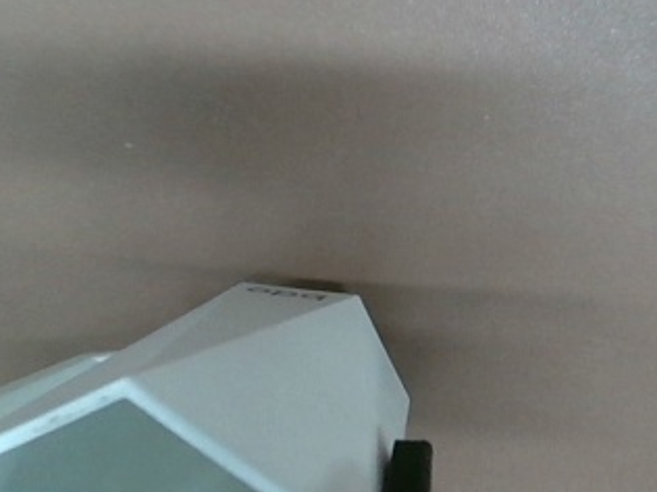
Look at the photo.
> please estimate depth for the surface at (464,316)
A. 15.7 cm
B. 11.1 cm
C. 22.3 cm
C
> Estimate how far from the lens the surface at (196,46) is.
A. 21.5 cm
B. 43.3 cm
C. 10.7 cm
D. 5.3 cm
A
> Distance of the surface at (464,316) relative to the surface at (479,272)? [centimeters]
1.3 cm
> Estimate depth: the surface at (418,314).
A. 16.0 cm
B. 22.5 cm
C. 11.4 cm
B
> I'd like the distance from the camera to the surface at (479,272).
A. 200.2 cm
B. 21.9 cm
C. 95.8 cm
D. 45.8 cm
B
